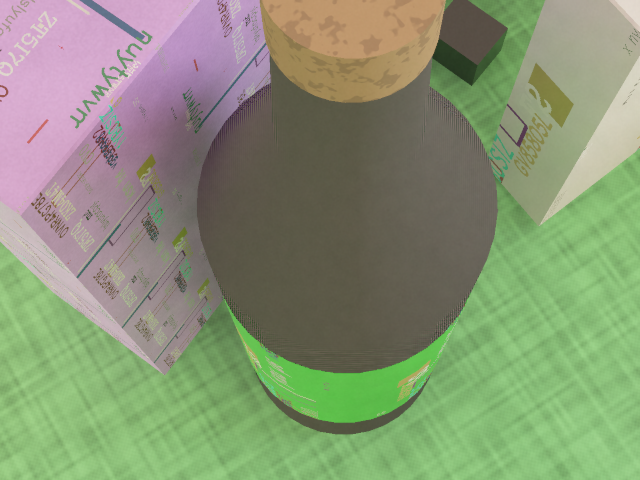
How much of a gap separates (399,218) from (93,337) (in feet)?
0.834

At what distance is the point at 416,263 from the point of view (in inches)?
10.07

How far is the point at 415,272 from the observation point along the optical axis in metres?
0.258

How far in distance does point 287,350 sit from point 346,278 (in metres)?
0.048

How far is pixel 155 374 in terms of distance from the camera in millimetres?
462

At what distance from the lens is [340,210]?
0.772ft

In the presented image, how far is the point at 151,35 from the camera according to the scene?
0.858ft

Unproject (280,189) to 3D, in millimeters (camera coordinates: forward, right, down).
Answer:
(240, -8, -11)

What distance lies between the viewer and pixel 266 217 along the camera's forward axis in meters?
0.249

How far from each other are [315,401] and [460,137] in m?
0.136

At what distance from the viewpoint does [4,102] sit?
25.7 centimetres

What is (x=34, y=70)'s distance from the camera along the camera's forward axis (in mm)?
259

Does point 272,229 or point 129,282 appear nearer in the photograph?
point 272,229

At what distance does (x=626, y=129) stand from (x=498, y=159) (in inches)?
2.56

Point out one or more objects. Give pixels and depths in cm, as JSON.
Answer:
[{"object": "bottle", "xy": [347, 211], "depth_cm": 23.5}]

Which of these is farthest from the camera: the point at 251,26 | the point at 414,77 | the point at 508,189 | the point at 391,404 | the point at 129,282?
the point at 508,189

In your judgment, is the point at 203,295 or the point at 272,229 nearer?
the point at 272,229

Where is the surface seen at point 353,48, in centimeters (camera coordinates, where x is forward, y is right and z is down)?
(17.1, 0.5, -2.9)
